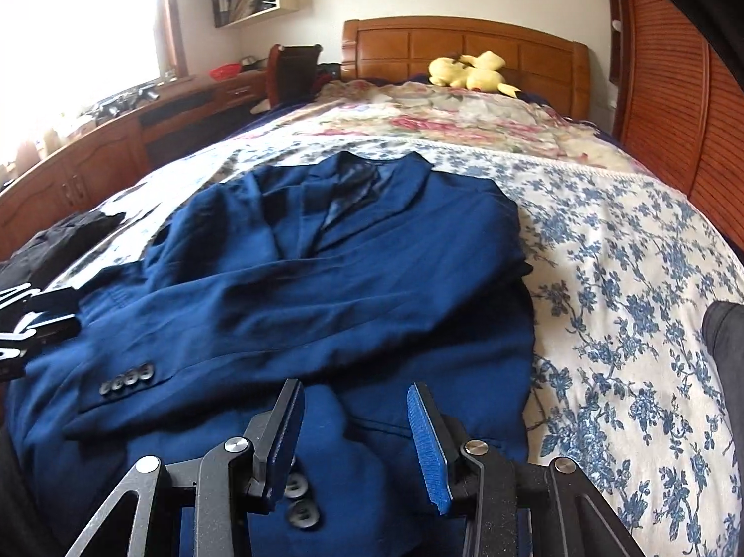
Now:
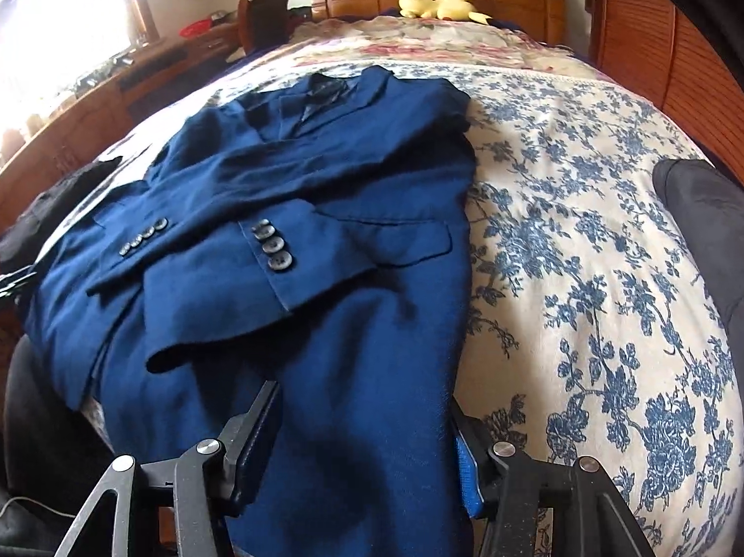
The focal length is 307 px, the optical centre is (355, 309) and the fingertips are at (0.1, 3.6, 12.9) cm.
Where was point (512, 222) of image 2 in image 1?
[569, 419]
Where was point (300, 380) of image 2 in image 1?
out of view
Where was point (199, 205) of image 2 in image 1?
[192, 366]
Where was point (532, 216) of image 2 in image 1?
[589, 404]
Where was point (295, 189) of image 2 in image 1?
[318, 367]
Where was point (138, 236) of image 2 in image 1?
[119, 378]
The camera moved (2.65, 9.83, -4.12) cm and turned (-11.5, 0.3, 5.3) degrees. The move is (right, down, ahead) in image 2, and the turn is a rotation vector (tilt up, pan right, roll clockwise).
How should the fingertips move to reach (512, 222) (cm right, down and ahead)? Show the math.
In image 1: (569, 419)
Lens distortion: too large to triangulate
Depth ≈ 21.4 cm
Right of the camera ≈ 12.5 cm
Down from the camera ≈ -6.9 cm
From the fingertips = (right, down, depth) - fingertips = (12.5, -6.9, 21.4) - (0.1, 3.6, 12.9) = (12.4, -10.5, 8.5) cm
Is that point where the fingertips would close? no
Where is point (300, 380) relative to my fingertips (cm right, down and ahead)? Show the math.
In image 1: out of view, so can't triangulate
Depth ≈ 13.5 cm
Right of the camera = (x - centre x) · depth / focal length = (300 - 355) · 13.5 / 307 = -2.4 cm
Down from the camera = (y - centre y) · depth / focal length = (380 - 309) · 13.5 / 307 = 3.1 cm
From the fingertips = (right, down, depth) - fingertips = (-2.4, 3.1, 13.5) - (0.1, 3.6, 12.9) = (-2.5, -0.5, 0.6) cm
Is that point where the fingertips would close? maybe
